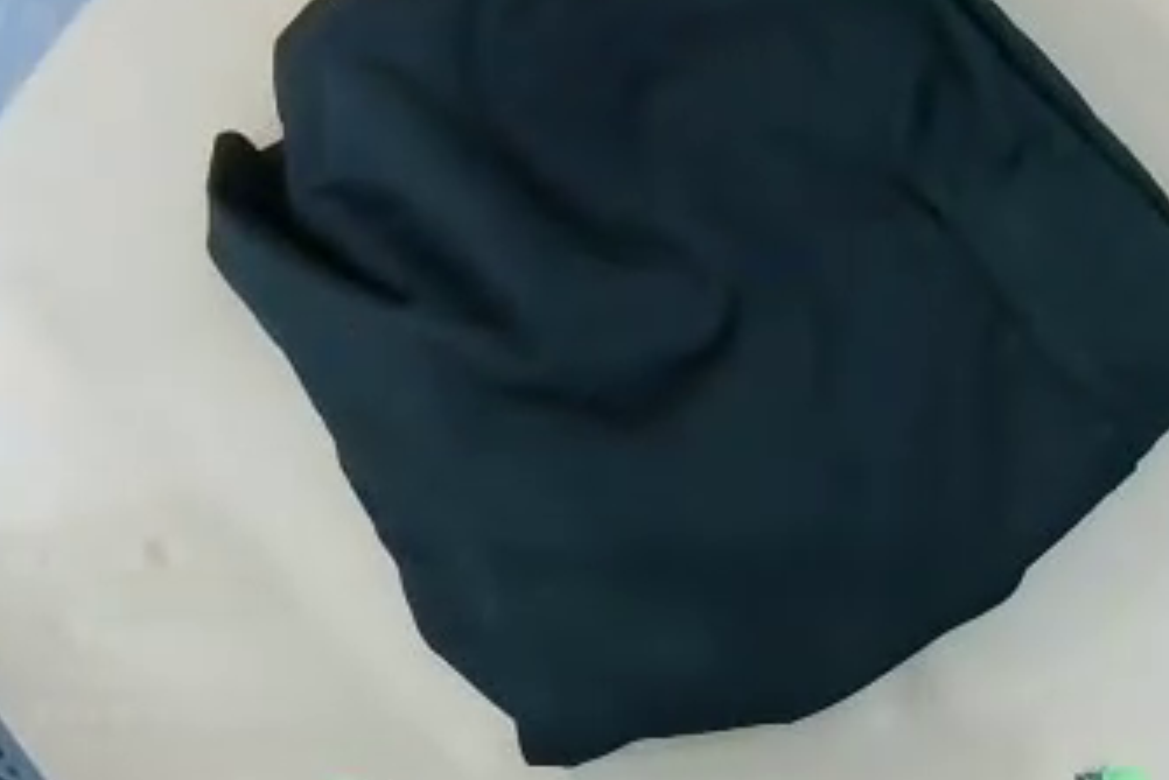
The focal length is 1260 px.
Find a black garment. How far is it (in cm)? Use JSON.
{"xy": [715, 288], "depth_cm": 32.1}
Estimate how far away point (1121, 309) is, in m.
0.315
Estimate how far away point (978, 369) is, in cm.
31.7
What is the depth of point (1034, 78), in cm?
33.3
